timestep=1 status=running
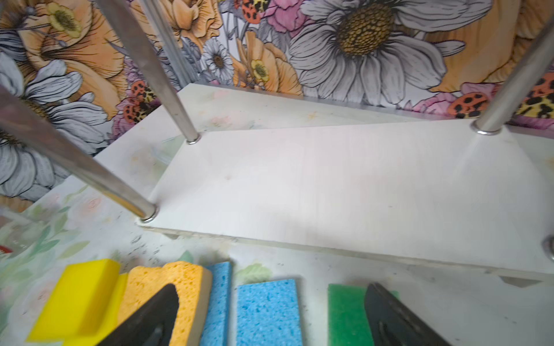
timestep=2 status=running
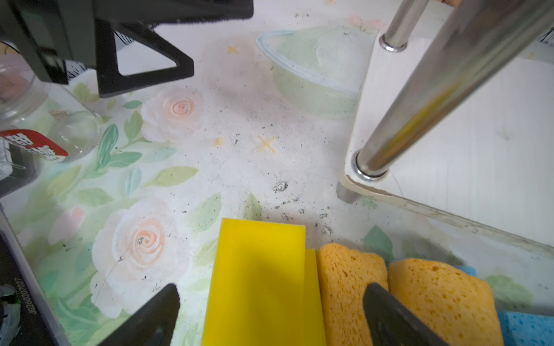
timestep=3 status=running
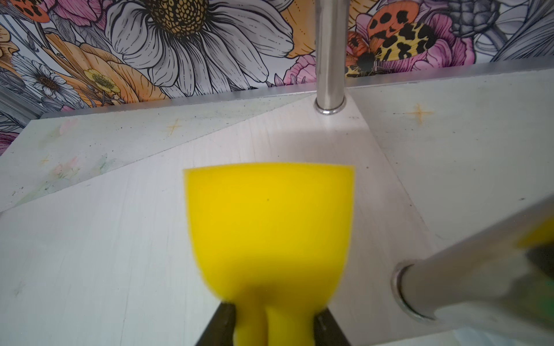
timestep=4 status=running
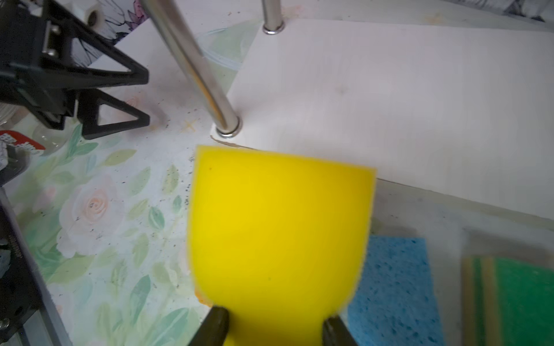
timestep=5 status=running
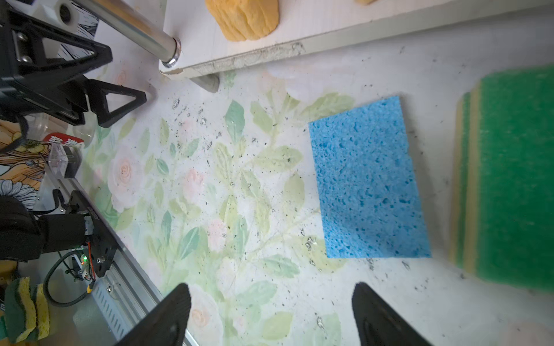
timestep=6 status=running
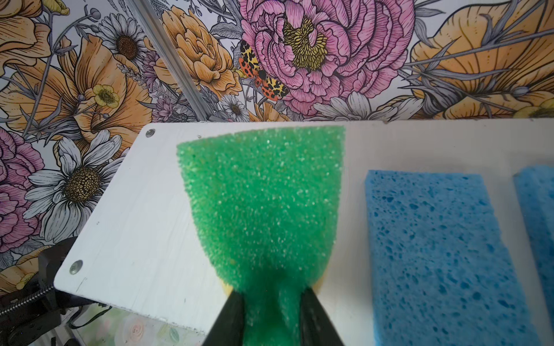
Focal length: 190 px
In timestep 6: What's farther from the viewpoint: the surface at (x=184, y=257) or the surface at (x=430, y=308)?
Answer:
surface at (x=184, y=257)
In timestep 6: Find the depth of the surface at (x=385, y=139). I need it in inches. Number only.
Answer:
7
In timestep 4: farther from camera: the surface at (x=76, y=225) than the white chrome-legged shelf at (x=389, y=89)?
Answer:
Yes.
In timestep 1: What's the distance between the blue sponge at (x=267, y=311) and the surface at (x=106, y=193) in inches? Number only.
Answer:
9
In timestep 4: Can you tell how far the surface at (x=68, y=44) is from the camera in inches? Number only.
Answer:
7
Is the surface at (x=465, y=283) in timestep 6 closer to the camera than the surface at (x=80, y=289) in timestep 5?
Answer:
Yes.
